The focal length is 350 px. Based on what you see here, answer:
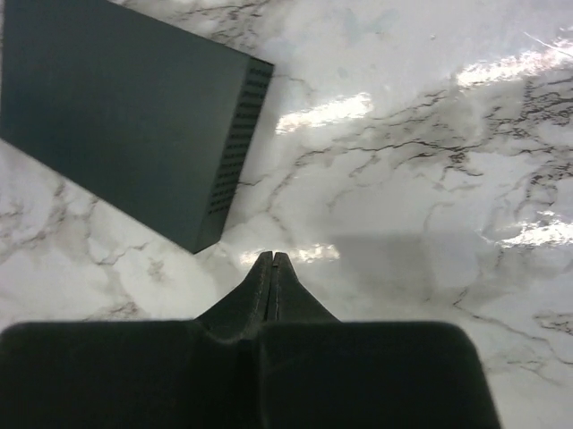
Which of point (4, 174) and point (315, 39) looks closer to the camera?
point (315, 39)

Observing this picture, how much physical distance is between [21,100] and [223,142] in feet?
0.45

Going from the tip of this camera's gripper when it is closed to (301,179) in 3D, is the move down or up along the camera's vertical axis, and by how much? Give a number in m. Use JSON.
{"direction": "up", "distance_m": 0.038}

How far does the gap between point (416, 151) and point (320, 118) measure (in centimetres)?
4.5

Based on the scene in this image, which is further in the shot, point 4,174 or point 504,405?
point 4,174

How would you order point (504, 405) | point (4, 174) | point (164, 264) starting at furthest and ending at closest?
point (4, 174) → point (164, 264) → point (504, 405)

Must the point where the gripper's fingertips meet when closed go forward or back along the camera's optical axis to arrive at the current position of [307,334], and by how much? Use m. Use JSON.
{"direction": "back", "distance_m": 0.116}

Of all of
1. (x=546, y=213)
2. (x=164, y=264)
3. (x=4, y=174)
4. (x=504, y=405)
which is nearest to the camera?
(x=546, y=213)

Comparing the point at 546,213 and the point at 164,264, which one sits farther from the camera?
the point at 164,264

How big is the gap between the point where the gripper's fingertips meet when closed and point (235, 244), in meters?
0.05

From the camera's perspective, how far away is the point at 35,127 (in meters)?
0.20

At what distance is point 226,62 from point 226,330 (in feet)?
0.38

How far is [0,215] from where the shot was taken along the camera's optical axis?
0.916ft

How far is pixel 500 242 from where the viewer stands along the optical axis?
0.15m

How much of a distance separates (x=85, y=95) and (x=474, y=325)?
0.22 meters

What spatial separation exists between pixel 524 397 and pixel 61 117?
271 mm

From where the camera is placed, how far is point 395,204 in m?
0.16

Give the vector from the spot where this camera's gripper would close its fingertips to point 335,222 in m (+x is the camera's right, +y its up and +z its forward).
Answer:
(0.029, 0.016, 0.023)

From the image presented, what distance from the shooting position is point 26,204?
10.35 inches

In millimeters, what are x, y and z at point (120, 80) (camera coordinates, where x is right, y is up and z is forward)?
(-83, 67, 171)

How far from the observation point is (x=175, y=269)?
0.22m

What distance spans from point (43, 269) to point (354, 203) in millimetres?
253

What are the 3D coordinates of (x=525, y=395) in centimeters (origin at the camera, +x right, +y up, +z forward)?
(10.6, -8.0, 15.5)

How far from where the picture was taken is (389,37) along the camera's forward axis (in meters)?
0.14

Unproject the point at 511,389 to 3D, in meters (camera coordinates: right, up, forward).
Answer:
(0.101, -0.078, 0.157)

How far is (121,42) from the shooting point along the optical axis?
6.54 inches

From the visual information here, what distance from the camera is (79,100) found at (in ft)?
0.61
